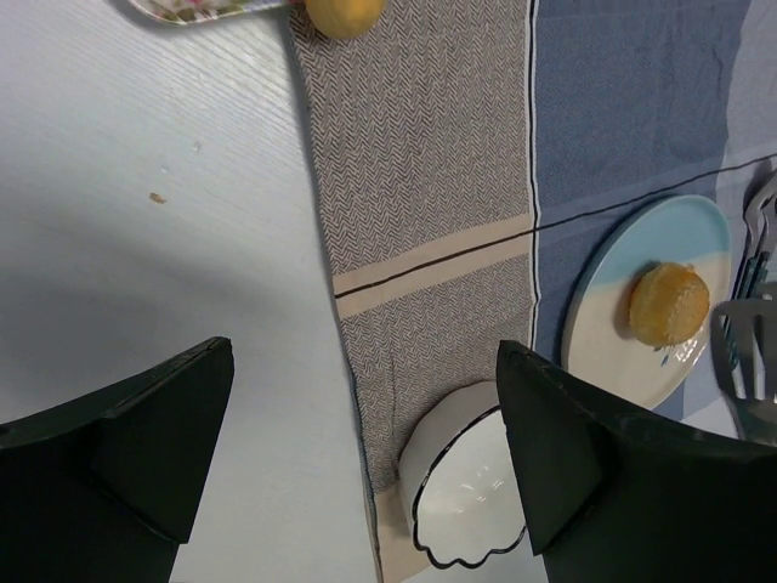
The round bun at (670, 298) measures 6.5 cm across.
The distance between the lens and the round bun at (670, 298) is 35.7 cm.
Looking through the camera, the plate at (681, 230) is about 39.4 cm away.
